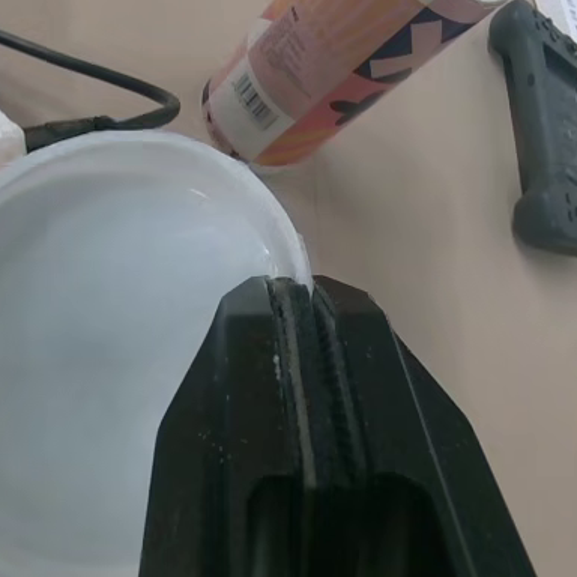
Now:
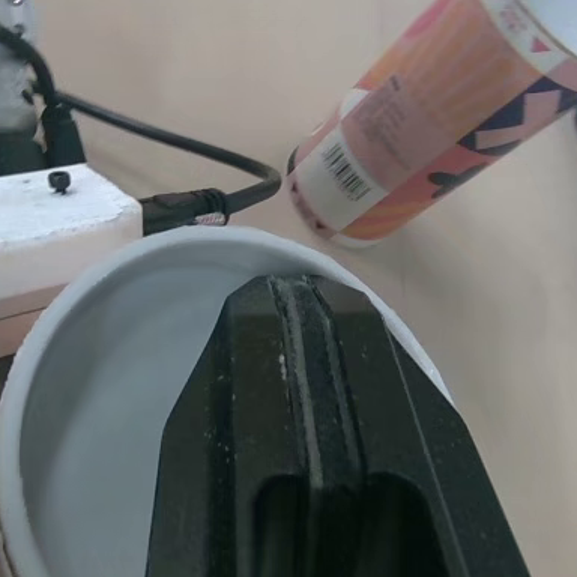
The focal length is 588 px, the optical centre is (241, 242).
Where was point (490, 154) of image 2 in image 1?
[386, 82]
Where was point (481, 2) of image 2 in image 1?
out of view
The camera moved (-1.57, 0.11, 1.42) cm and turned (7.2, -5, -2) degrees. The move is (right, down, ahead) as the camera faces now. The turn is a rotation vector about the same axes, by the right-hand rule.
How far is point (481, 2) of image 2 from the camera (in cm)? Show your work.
Same point in image 1: out of view, so can't triangulate
Estimated depth ≈ 19.9 cm
